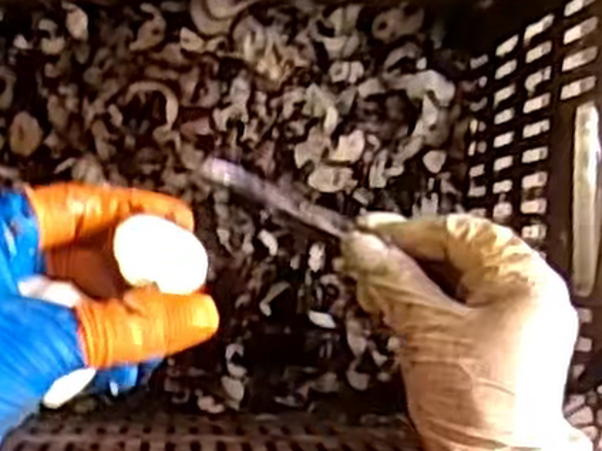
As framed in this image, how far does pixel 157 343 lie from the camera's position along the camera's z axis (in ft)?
1.065

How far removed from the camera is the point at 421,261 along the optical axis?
0.459 metres

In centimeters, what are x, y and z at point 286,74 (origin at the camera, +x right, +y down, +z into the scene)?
(-1.1, -9.8, 69.7)

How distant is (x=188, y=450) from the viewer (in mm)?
589

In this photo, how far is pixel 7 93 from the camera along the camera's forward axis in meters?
0.714

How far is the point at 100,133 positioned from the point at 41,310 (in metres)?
0.392

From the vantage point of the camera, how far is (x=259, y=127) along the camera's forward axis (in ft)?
2.280

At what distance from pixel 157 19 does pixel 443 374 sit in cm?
35.3

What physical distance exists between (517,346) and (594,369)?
8.8cm

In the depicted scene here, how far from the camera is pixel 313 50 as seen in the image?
71.1 centimetres

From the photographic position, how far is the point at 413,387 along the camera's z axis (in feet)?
1.360

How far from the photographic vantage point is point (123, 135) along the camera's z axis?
688 millimetres

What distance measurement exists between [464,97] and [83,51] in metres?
0.266

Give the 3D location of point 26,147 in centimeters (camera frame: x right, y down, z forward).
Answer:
(-18.9, -5.4, 71.2)

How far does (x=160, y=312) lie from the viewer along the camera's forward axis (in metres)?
0.325

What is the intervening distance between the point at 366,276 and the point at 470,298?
4.3 cm

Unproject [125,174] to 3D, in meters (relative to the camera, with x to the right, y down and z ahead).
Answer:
(-0.119, -0.035, 0.705)
